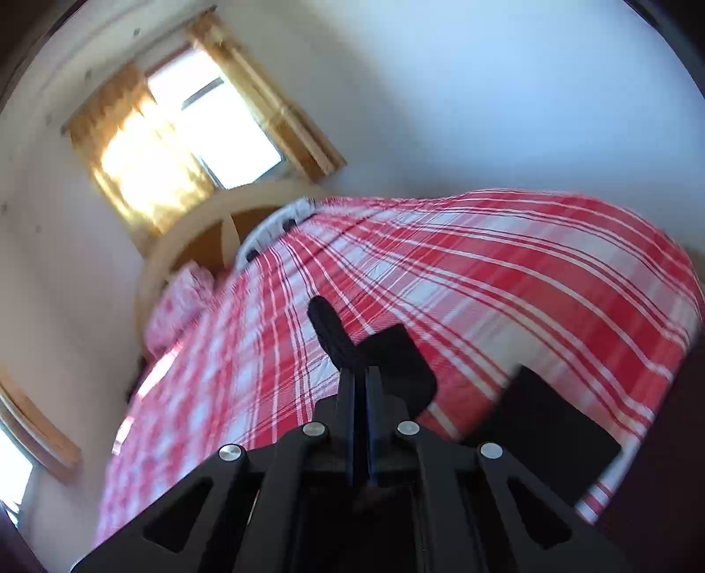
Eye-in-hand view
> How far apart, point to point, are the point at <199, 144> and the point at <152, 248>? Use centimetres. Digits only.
79.4
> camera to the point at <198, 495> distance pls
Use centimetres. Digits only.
5.1
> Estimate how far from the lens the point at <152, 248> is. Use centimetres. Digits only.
146.9
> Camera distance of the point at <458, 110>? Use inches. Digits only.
43.0
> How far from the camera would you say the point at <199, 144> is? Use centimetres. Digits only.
142.9
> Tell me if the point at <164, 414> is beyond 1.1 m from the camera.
no
